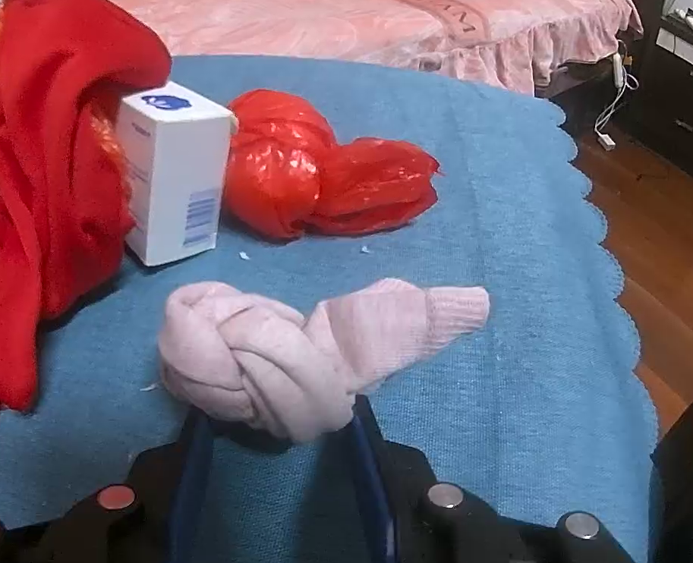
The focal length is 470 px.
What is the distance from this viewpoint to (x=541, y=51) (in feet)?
2.944

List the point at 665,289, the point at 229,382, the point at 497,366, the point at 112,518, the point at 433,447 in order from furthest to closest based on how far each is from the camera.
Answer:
the point at 665,289 > the point at 497,366 > the point at 433,447 > the point at 229,382 > the point at 112,518

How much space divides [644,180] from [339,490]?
1523 millimetres

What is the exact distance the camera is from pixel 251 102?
162 millimetres

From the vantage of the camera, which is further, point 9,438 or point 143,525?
point 9,438

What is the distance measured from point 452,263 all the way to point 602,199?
118.9cm

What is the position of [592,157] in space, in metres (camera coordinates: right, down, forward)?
(0.780, -0.383, 1.280)

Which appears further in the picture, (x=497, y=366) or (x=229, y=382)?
(x=497, y=366)

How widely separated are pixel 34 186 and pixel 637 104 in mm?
1785

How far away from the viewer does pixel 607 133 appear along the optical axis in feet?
4.591

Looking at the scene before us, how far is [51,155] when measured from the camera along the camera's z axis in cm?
11.0

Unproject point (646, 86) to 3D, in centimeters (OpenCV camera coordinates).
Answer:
(107.4, -67.1, 128.1)

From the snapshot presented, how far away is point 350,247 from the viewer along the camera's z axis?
17.9cm

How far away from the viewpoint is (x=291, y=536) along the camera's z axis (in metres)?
0.106

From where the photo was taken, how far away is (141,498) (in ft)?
0.232

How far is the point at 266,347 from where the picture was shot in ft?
0.335

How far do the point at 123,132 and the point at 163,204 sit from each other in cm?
2.8

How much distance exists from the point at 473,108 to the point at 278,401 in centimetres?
23.8

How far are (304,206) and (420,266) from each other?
0.049 metres

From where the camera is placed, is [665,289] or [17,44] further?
[665,289]

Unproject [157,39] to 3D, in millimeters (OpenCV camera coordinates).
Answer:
(-65, -88, 142)

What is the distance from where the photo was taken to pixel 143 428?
122mm

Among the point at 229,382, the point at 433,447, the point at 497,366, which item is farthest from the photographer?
the point at 497,366
